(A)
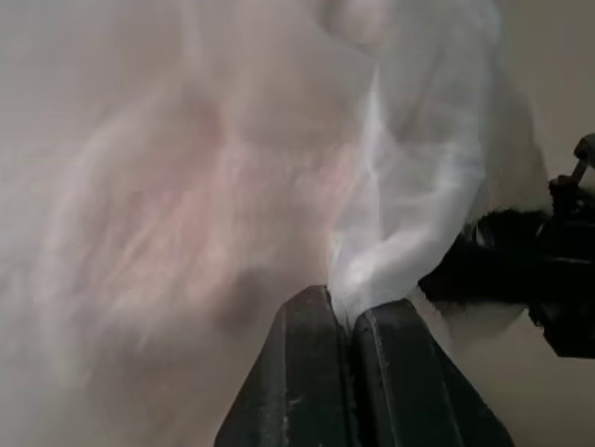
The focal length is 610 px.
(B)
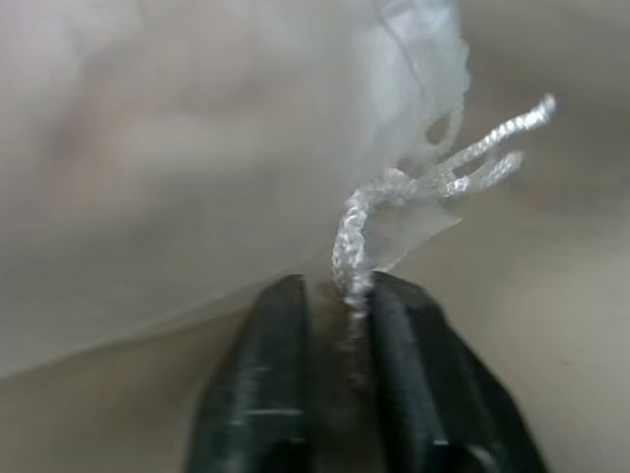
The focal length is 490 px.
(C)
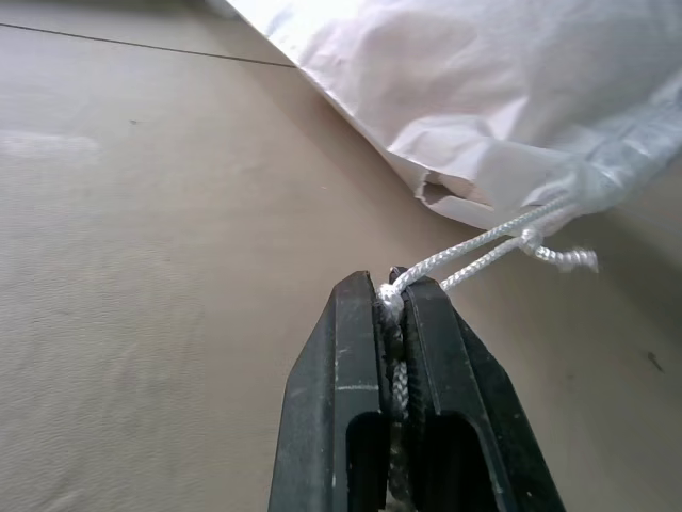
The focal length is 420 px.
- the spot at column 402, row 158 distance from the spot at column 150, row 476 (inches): 5.1
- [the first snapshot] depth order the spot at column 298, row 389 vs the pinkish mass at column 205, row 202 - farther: pinkish mass at column 205, row 202
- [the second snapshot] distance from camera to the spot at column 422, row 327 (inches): 2.9
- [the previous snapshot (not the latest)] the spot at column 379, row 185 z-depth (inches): 4.5
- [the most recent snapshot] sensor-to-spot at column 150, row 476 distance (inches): 3.2
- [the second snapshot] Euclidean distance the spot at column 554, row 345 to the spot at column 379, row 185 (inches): 1.9
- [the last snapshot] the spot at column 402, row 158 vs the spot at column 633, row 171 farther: spot at column 402, row 158
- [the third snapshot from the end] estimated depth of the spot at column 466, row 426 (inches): 2.5
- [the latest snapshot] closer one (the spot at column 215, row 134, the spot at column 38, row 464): spot at column 38, row 464
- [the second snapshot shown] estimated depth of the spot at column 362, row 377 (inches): 3.4
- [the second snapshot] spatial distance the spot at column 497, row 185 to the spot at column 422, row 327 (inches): 2.3
